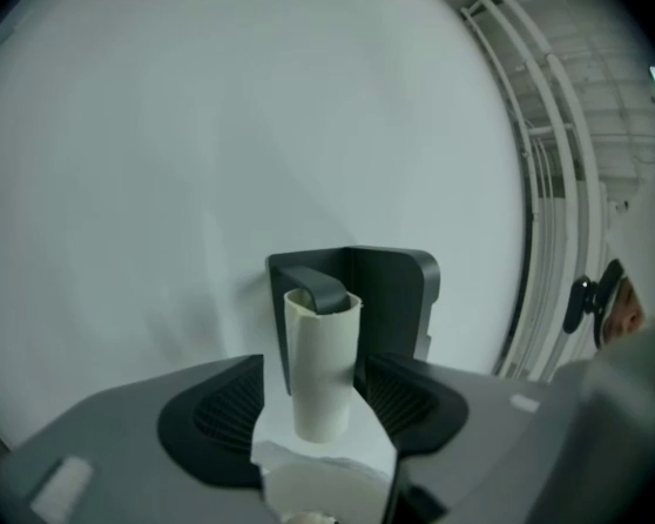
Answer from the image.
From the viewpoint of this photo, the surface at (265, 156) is 12 cm away.
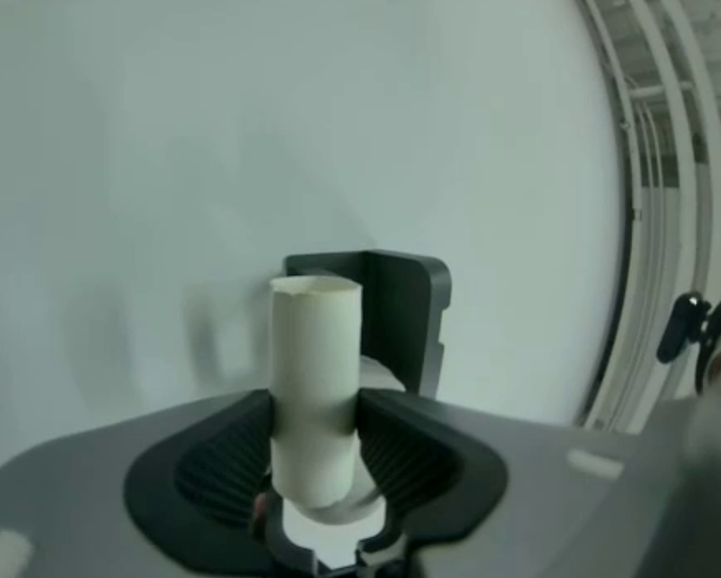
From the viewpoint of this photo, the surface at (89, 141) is 10 cm away.
